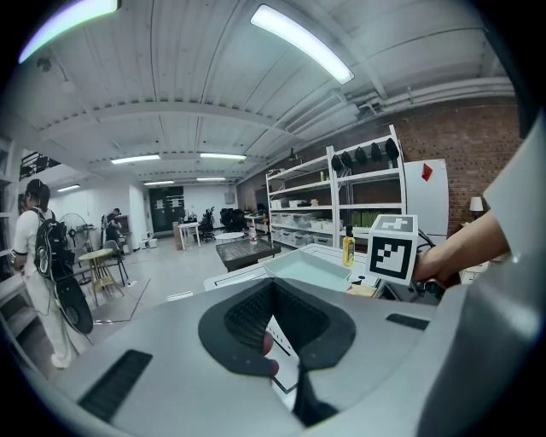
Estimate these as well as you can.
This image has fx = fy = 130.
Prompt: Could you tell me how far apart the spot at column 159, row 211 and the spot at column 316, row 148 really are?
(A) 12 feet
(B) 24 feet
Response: (B)

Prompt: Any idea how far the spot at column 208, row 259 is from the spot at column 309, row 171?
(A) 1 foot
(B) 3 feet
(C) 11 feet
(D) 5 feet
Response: (C)

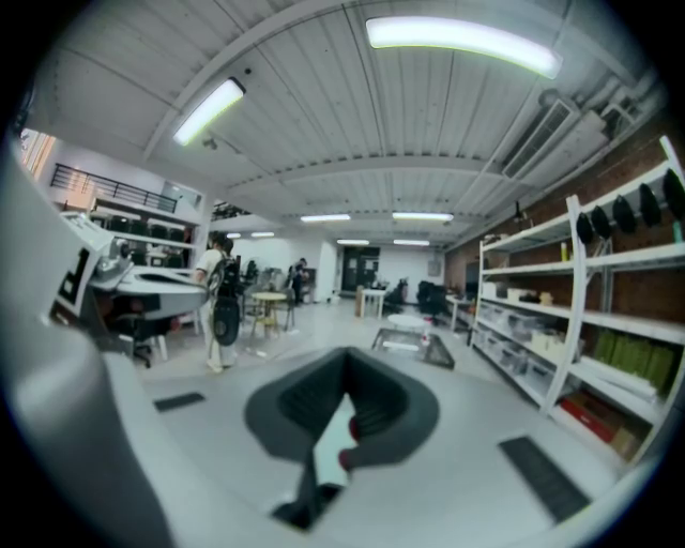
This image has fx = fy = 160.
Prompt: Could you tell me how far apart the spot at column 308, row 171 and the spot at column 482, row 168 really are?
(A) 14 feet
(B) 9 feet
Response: (B)

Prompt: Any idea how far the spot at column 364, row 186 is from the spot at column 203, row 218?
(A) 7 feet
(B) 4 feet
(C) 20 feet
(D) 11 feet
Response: (D)

